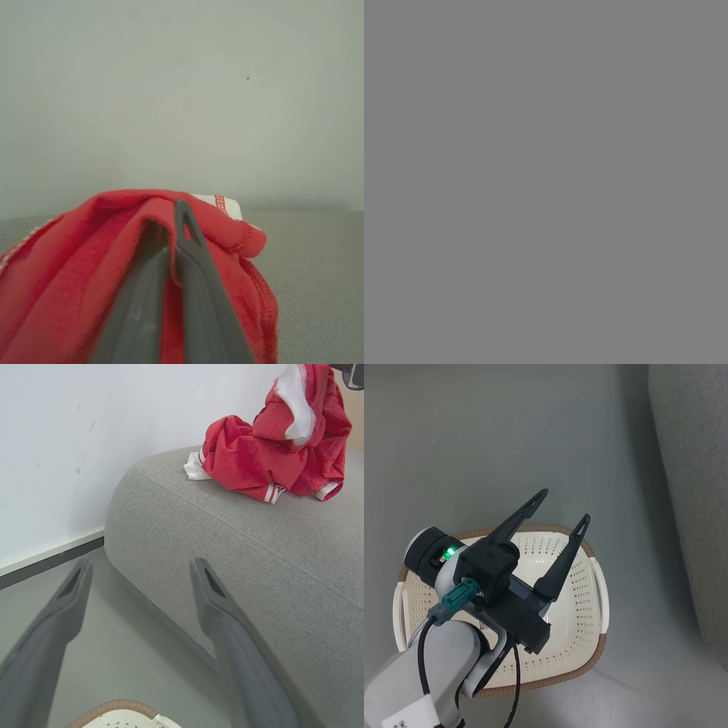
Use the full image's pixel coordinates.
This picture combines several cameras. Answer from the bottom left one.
<question>What's the camera's distance to point (318, 483) (cm)? No need to be exact. Leave out the unit.</question>
<answer>42</answer>
<question>What's the camera's distance to point (188, 595) (cm)? No need to be exact. Leave out the unit.</question>
<answer>41</answer>
<question>What's the camera's distance to point (106, 601) (cm)? No need to be exact. Leave out the unit.</question>
<answer>57</answer>
<question>What's the camera's distance to point (229, 462) (cm)? No need to be exact. Leave out the unit.</question>
<answer>38</answer>
